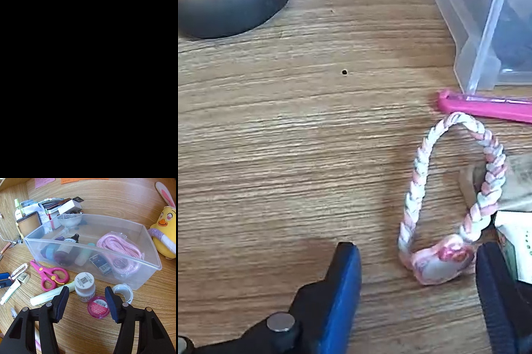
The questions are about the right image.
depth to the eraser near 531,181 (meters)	0.14
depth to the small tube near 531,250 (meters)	0.12
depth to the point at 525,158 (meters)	0.15
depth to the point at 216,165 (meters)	0.16
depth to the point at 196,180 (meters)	0.15
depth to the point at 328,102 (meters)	0.18
